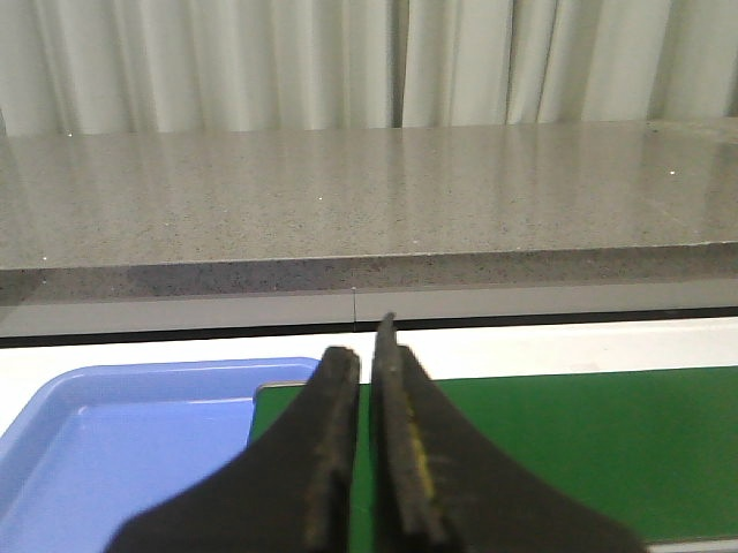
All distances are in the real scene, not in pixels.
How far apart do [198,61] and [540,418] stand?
973mm

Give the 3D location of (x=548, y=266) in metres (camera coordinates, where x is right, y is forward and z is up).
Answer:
(0.191, 0.608, -0.017)

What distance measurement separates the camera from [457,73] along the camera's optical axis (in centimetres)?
111.4

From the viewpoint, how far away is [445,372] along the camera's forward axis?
56.7 centimetres

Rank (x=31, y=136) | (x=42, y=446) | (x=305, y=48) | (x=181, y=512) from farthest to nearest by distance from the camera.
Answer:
(x=31, y=136), (x=305, y=48), (x=42, y=446), (x=181, y=512)

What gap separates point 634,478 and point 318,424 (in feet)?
1.102

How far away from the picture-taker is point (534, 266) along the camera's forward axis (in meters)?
0.608

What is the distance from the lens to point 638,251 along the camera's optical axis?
60.3 cm

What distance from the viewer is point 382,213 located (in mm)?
718

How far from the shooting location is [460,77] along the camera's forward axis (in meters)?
1.117

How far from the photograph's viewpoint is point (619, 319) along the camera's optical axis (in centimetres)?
64.8

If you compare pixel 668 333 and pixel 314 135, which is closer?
pixel 668 333

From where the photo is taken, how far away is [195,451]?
473 mm

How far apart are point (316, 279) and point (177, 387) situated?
0.174 meters

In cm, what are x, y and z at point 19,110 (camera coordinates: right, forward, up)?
(-69.5, 113.0, 27.9)

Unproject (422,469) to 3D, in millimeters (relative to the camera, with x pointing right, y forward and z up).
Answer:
(7, 72, -28)

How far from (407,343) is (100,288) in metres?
0.330

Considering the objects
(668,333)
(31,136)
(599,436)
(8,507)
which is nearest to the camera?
(599,436)

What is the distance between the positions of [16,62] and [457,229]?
949 millimetres

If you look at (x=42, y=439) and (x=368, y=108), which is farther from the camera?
(x=368, y=108)

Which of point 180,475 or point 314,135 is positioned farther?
point 314,135

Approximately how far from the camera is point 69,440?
48.9 centimetres

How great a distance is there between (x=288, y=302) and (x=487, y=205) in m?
0.292
